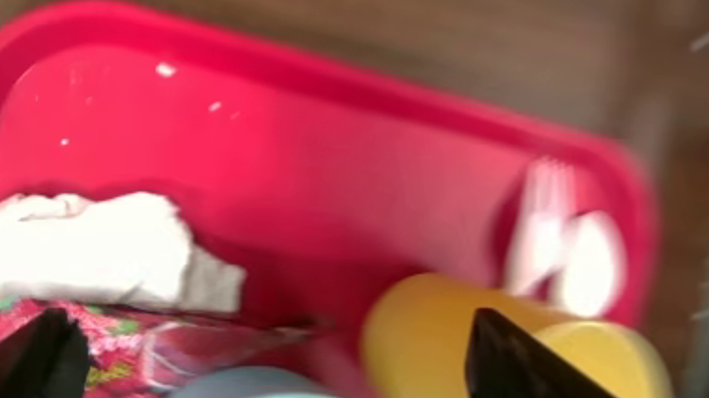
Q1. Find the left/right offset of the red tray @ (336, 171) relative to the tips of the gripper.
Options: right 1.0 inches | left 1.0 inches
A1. right 1.0 inches

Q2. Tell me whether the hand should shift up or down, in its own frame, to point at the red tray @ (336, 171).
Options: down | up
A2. down

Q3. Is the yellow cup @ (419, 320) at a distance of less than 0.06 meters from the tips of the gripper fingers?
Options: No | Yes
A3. No

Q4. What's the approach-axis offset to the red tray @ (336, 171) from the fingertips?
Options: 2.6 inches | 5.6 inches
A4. 5.6 inches

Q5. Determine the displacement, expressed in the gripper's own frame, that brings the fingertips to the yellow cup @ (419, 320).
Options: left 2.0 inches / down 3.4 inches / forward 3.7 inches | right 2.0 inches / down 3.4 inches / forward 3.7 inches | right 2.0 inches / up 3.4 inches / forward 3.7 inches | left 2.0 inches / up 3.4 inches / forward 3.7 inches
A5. right 2.0 inches / down 3.4 inches / forward 3.7 inches

